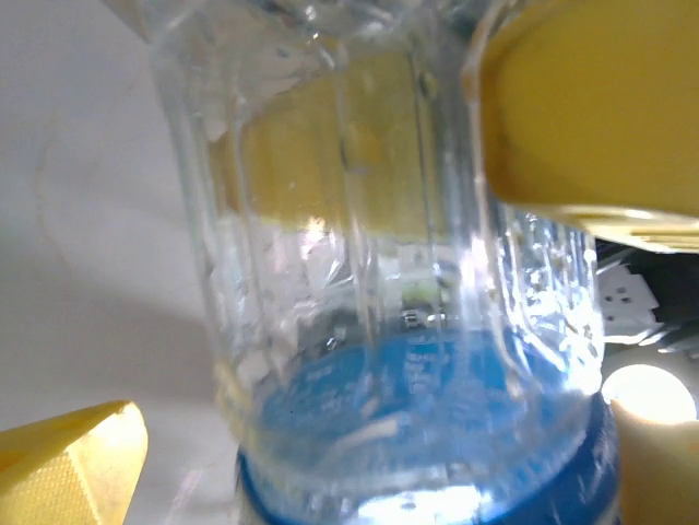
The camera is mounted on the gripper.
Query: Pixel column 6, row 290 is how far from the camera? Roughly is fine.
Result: roughly 0.30 m
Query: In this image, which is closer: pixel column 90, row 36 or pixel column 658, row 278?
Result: pixel column 658, row 278
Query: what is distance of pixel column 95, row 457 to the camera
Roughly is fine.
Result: roughly 0.08 m
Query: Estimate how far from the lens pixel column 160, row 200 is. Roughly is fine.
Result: roughly 0.43 m
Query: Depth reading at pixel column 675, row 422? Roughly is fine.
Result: roughly 0.08 m
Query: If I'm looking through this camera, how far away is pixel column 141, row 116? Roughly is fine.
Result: roughly 0.47 m
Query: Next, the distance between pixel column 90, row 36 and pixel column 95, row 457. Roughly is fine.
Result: roughly 0.54 m
